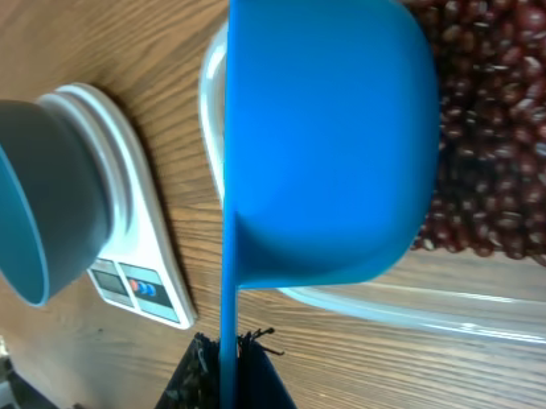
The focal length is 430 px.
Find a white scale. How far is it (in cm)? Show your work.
Location: (132, 272)
Edge pixels: (75, 83), (150, 318)
Size in pixels = sqrt((150 - 75)^2 + (318 - 83)^2) = 247 px
Real size ≈ 21.9 cm
Distance = focal length * real size / size in pixels = 430 * 21.9 / 247 = 38.1 cm
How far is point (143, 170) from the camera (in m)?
0.331
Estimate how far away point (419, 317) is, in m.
0.222
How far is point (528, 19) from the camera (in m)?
0.120
